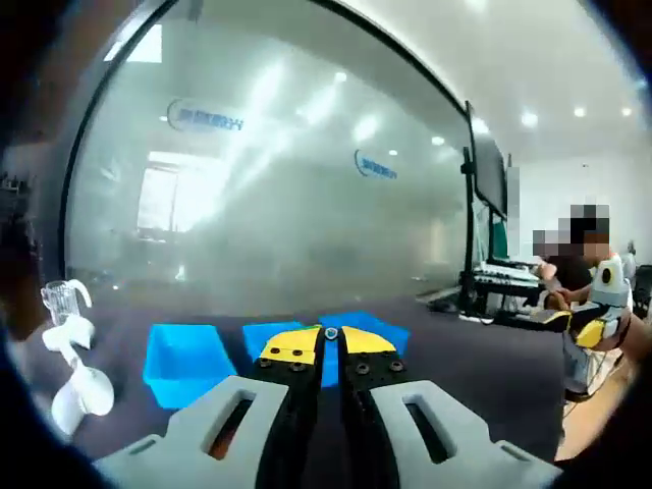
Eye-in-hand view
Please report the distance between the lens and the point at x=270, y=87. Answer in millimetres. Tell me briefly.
549 mm or so.
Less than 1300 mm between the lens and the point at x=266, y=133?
yes
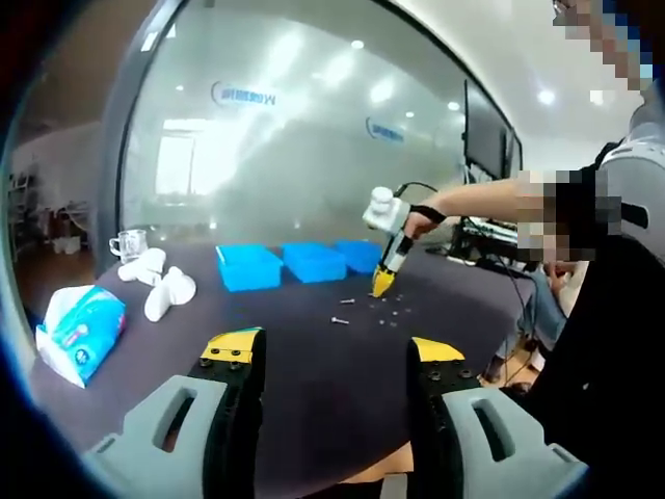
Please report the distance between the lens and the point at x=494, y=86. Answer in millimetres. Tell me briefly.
1533 mm or so.
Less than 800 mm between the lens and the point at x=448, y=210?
yes
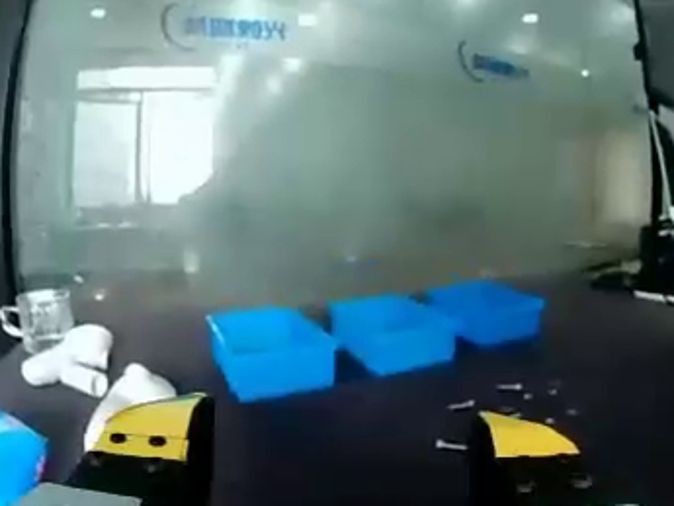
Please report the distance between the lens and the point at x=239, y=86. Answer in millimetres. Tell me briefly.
689 mm or so.
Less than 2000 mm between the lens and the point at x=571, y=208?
yes
